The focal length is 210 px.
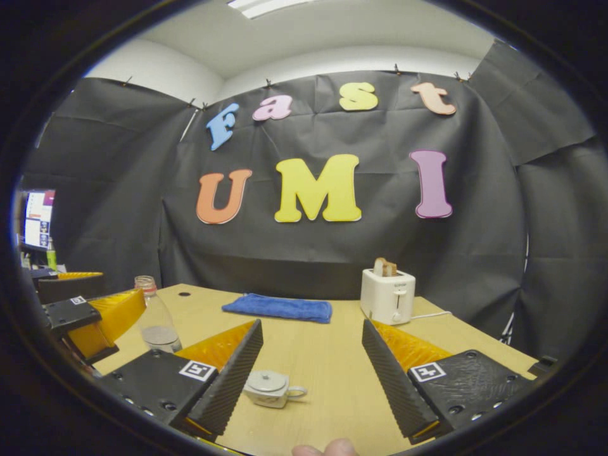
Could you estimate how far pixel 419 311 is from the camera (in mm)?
557

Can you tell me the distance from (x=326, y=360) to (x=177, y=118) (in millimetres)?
1730

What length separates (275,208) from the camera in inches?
34.05

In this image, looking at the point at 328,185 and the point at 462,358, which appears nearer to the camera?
the point at 462,358

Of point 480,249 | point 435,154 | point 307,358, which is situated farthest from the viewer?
point 435,154

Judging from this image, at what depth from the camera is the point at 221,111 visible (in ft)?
3.629

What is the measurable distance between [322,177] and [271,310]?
24.36 inches

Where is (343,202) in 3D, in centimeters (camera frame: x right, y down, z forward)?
(15.6, -11.6, 78.1)

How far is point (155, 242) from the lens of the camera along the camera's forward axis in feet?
3.062

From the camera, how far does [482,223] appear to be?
560 mm

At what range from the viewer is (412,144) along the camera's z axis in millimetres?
697

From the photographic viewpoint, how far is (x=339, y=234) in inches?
30.38

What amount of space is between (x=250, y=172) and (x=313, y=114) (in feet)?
1.551

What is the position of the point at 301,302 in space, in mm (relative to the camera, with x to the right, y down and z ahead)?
(-13, 306, 689)

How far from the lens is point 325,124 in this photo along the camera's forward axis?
862 mm

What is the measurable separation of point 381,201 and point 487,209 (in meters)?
0.462
